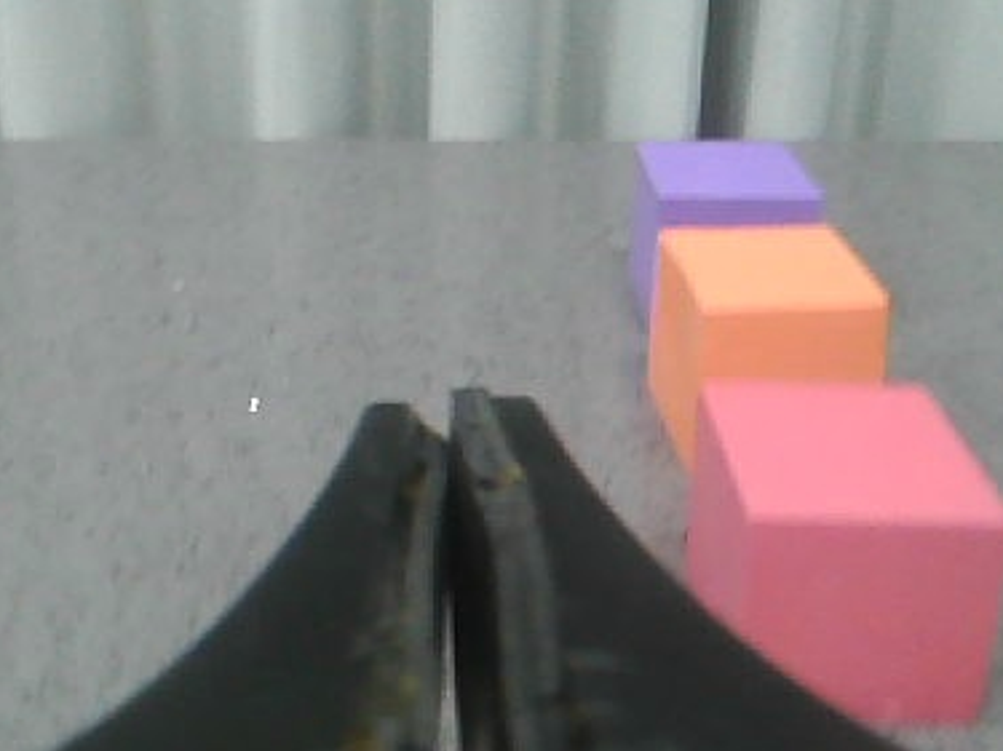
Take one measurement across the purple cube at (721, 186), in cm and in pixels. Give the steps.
Actual size ≈ 7.2 cm
Opposite edges: (631, 240), (788, 148)
Apparent size = √((788 - 631)² + (240 - 148)²) = 182 px
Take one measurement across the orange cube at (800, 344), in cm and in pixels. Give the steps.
Actual size ≈ 7.9 cm
Opposite edges: (650, 348), (885, 343)
Apparent size = √((885 - 650)² + (348 - 343)²) = 235 px
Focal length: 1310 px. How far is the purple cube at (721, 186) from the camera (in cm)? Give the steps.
Depth = focal length · actual size / apparent size = 1310 · 7.2 / 182 = 51.8 cm
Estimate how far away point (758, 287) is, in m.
0.404
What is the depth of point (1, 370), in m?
0.474
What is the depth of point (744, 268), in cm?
41.6
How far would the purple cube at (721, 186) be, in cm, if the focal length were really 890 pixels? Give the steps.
Depth = focal length · actual size / apparent size = 890 · 7.2 / 182 = 35.2 cm
